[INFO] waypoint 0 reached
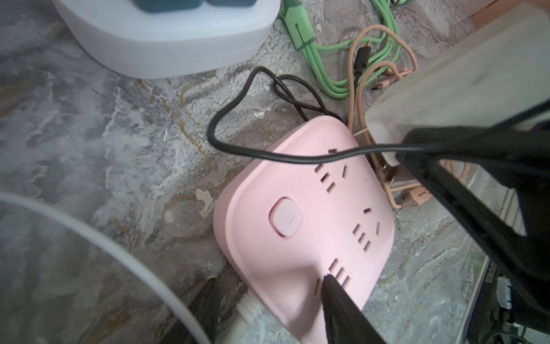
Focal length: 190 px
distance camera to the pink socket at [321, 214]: 10.2 centimetres
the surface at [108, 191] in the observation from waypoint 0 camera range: 8.6 centimetres
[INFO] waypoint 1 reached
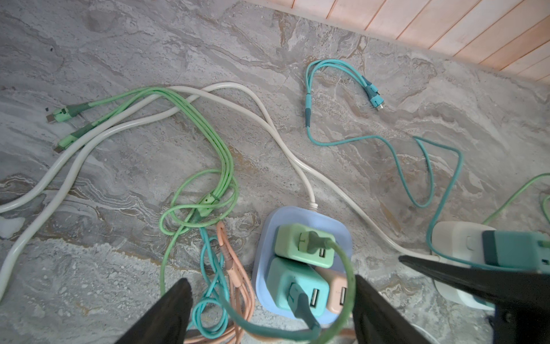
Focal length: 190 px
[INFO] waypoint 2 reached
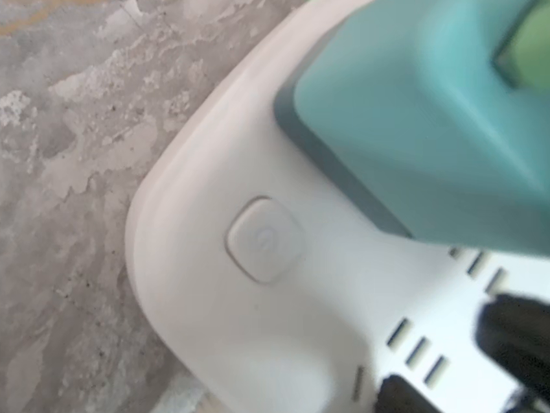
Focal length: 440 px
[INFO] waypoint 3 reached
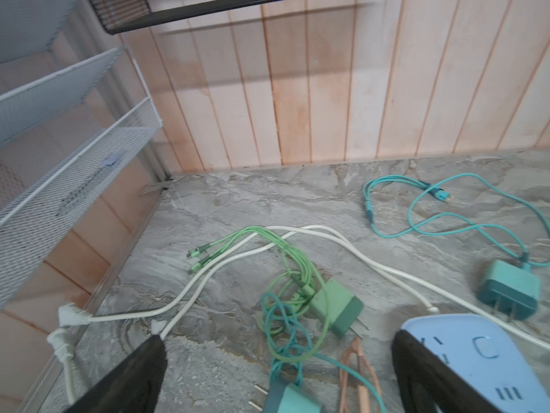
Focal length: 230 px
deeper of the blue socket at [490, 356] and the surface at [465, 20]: the surface at [465, 20]
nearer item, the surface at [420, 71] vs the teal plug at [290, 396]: the teal plug at [290, 396]
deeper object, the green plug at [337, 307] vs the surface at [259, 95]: the surface at [259, 95]
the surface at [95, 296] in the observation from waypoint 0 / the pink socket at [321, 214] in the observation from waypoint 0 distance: 10.6 centimetres
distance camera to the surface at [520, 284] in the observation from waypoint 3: 23.9 centimetres
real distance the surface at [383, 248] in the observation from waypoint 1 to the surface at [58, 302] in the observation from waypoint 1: 34.6 centimetres
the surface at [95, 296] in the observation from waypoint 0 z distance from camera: 8.1 centimetres
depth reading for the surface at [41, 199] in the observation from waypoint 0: 7.6 centimetres
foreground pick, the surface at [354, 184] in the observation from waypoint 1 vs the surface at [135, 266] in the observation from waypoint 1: the surface at [135, 266] in the observation from waypoint 1
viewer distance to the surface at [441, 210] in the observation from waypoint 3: 34.8 centimetres
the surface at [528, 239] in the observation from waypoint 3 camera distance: 29.8 centimetres
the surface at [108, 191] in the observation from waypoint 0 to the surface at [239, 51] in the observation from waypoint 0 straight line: 9.1 centimetres
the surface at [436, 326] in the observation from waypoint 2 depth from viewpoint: 11.7 centimetres
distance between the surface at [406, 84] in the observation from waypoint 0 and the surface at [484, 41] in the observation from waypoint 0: 2.4 centimetres
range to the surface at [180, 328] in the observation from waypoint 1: 8.3 centimetres
